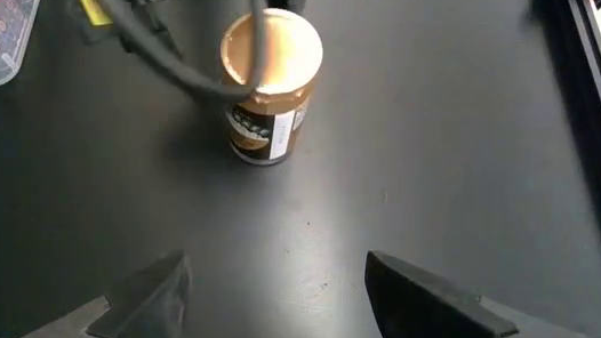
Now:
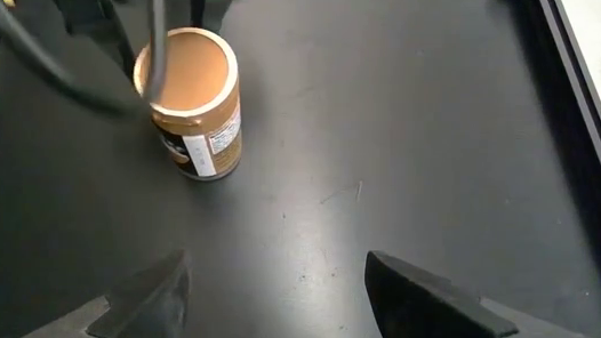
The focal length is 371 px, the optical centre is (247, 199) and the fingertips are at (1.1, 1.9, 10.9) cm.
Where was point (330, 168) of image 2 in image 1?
[356, 176]
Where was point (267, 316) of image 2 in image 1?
[280, 320]
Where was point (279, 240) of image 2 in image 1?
[301, 247]
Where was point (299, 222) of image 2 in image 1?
[324, 229]
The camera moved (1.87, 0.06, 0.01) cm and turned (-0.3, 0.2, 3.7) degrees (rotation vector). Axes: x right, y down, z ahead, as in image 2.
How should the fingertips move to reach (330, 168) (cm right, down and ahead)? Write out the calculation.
Same point in image 1: (356, 176)
Lens distortion: small
With the camera's turn undone = (356, 176) rotated by (0.3, -0.2, -3.7) degrees = (353, 167)
Disparity in x = 353 - 330 = 23 px
Pixels from centre = 353 - 247 = 106 px
Depth = (focal length * move right - pixels from centre * move ahead) / disparity = (371 * 1.87 - 106 * 0.01) / 23 = (693.77 - 1.06) / 23 = 692.71 / 23 = 30.1 cm
Right of the camera = (x - centre x) * depth / focal length = (330 - 247) * 30.1 / 371 = 6.7 cm
Down from the camera = (y - centre y) * depth / focal length = (168 - 199) * 30.1 / 371 = -2.5 cm
Offset = (right, down, depth) - fingertips = (6.7, -2.5, 30.1) - (1.1, 1.9, 10.9) = (5.6, -4.4, 19.2) cm
Between the fingers? no
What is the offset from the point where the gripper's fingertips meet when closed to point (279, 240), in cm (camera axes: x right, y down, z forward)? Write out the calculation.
Same point in image 1: (301, 247)
Lens distortion: small
With the camera's turn undone = (301, 247) rotated by (0.3, -0.2, -3.7) degrees = (303, 241)
Disparity in x = 303 - 279 = 24 px
Pixels from centre = 303 - 247 = 56 px
Depth = (focal length * move right - pixels from centre * move ahead) / disparity = (371 * 1.87 - 56 * 0.01) / 24 = (693.77 - 0.56) / 24 = 693.21 / 24 = 28.9 cm
Right of the camera = (x - centre x) * depth / focal length = (279 - 247) * 28.9 / 371 = 2.5 cm
Down from the camera = (y - centre y) * depth / focal length = (240 - 199) * 28.9 / 371 = 3.2 cm
Offset = (right, down, depth) - fingertips = (2.5, 3.2, 28.9) - (1.1, 1.9, 10.9) = (1.4, 1.3, 18.0) cm
Between the fingers? no
